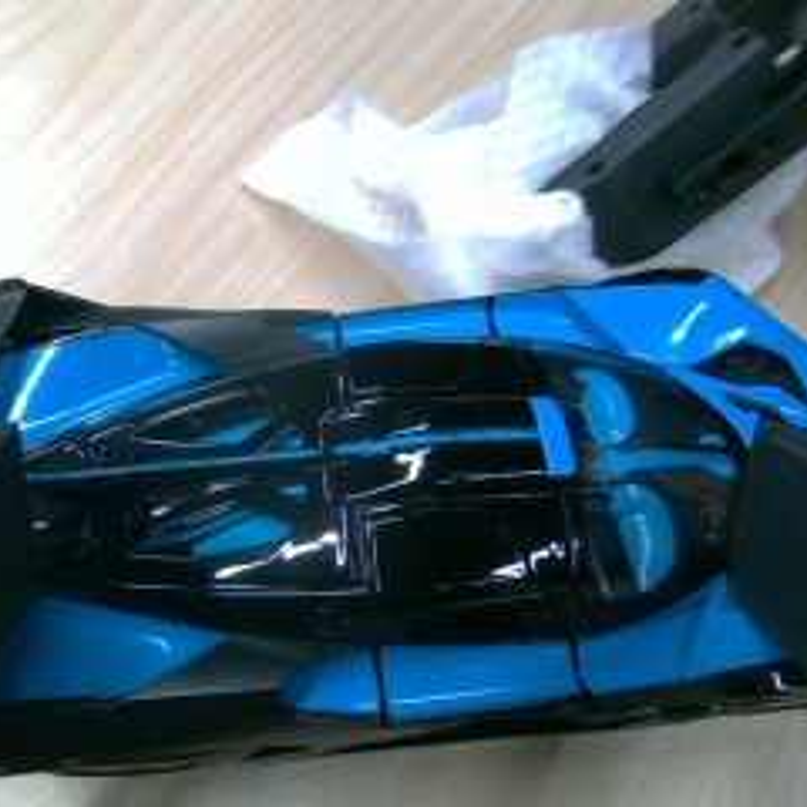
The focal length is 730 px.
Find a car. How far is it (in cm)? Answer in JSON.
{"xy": [385, 509], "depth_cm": 8.4}
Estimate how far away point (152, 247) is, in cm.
15.9
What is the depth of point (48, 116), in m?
0.181
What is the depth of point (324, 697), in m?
0.080
